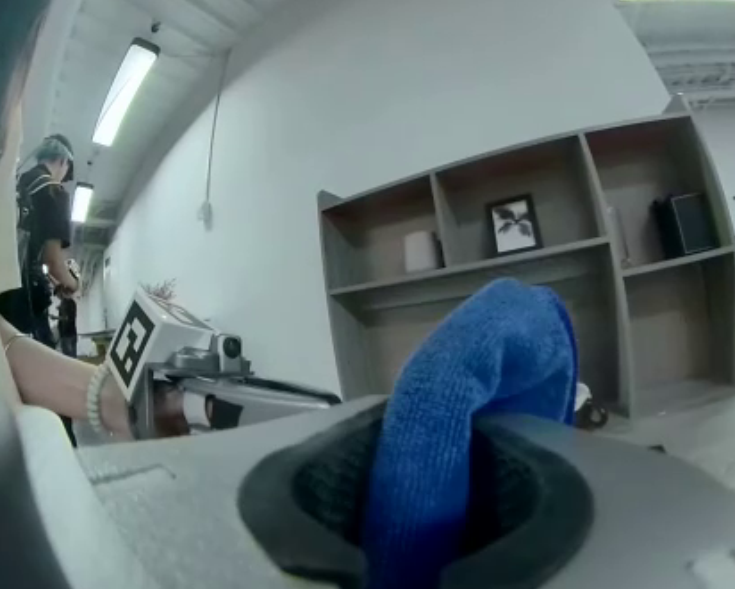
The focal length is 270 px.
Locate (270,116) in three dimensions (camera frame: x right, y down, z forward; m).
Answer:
(-0.498, -0.825, 1.128)

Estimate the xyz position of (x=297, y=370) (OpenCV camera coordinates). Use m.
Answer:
(-0.271, 0.288, 1.031)

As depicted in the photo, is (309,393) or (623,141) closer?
(309,393)

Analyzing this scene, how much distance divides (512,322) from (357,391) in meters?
0.669

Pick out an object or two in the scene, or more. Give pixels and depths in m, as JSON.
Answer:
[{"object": "cloth", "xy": [459, 397], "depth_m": 0.077}]

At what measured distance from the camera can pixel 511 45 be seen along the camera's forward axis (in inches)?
20.47

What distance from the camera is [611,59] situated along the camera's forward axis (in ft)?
1.207

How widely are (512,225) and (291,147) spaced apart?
3.074ft

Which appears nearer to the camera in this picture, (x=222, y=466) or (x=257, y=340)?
(x=222, y=466)

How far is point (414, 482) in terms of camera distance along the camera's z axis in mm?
70

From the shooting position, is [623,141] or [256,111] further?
[256,111]

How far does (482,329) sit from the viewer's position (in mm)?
86

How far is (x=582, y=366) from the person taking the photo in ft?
1.564

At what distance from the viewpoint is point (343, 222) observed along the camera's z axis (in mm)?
756

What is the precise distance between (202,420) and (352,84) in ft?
3.611

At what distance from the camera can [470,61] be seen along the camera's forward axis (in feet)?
1.959

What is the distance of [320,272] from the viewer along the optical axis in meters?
0.939

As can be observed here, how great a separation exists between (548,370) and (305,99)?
1291 millimetres
